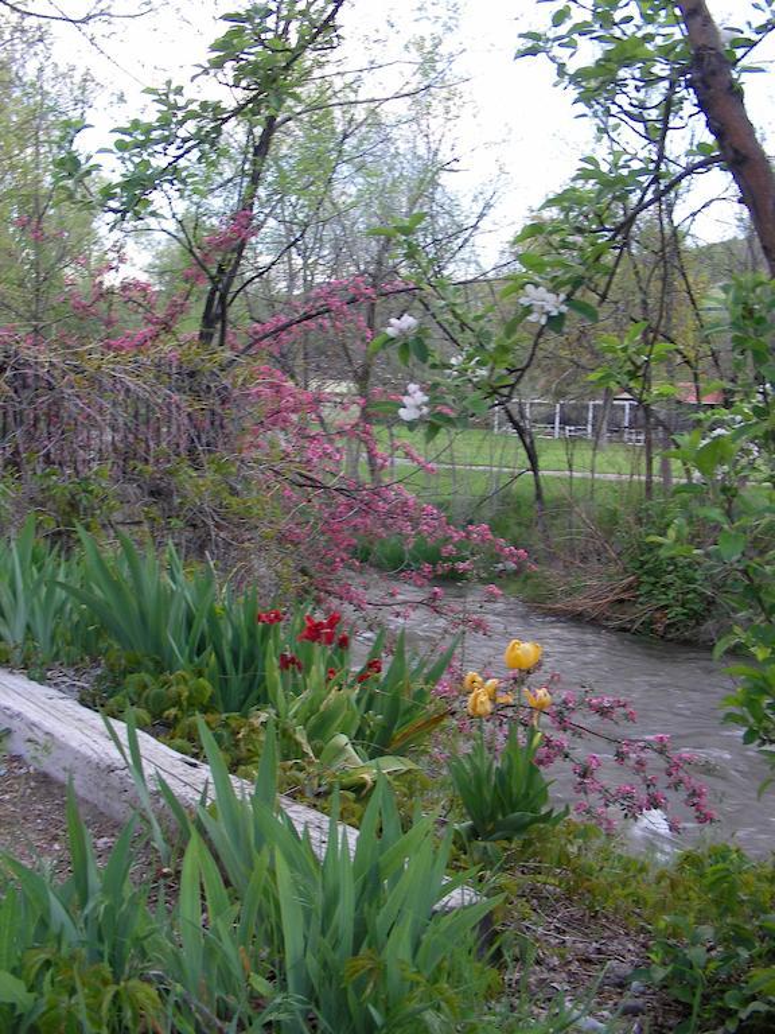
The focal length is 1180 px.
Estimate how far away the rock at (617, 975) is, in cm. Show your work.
Edge pixels: (603, 973), (632, 973)
Actual size ≈ 8.6 cm
Size in the image = 632 - 603 = 29 px
Depth = focal length · actual size / size in the image = 1180 · 8.6 / 29 = 349.9 cm
